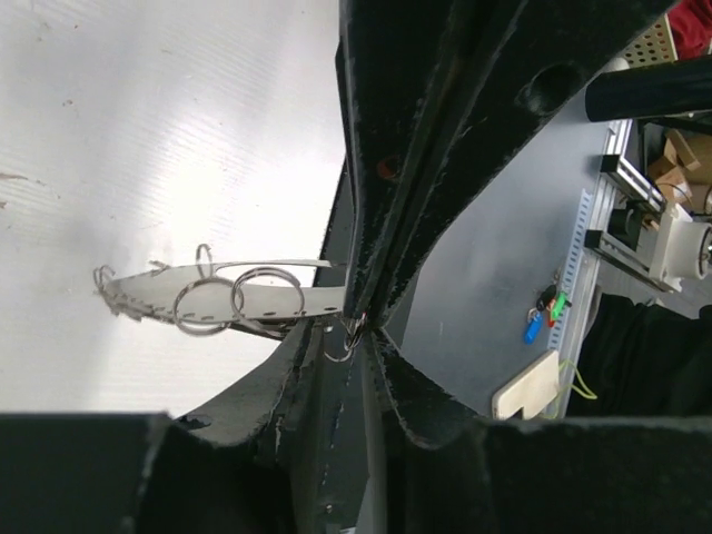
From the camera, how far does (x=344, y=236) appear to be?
44.3 centimetres

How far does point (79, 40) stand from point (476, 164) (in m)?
0.296

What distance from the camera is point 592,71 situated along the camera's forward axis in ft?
0.250

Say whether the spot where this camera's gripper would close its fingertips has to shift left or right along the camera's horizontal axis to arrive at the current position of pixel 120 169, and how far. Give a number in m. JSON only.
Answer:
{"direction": "left", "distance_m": 0.149}

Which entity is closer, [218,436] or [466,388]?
[218,436]

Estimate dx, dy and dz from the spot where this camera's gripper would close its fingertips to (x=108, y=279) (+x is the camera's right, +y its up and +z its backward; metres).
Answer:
(-0.159, 0.011, -0.165)

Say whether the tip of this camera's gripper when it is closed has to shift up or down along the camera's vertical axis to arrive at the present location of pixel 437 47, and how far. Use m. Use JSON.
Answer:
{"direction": "up", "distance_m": 0.054}

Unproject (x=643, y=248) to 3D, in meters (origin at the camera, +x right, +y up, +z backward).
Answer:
(0.543, 0.035, -0.915)

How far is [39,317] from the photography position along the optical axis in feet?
0.952

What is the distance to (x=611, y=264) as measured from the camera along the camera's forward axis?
33.95 inches

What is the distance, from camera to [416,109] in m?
0.085

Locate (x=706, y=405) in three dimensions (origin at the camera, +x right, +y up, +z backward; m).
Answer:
(0.628, -0.248, -0.863)

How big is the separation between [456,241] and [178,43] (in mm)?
350

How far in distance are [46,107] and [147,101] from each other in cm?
6.0

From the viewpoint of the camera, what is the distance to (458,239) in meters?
0.555

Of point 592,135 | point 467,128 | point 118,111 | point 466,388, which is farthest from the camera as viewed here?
point 592,135

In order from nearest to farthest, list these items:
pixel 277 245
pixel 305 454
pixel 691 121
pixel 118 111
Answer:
pixel 305 454
pixel 118 111
pixel 277 245
pixel 691 121

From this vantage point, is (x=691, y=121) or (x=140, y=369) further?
(x=691, y=121)

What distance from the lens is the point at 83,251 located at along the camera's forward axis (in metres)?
0.302

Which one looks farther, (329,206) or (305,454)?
(329,206)

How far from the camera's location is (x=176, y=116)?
12.99 inches

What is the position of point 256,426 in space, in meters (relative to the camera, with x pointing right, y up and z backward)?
(-0.014, -0.023, -0.069)

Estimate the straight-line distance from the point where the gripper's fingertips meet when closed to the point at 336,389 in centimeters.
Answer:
32.5

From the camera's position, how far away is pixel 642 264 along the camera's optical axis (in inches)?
35.59

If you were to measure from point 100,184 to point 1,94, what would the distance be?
69 mm

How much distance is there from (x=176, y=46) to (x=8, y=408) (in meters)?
0.255

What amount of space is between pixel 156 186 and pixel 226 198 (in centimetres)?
5.2
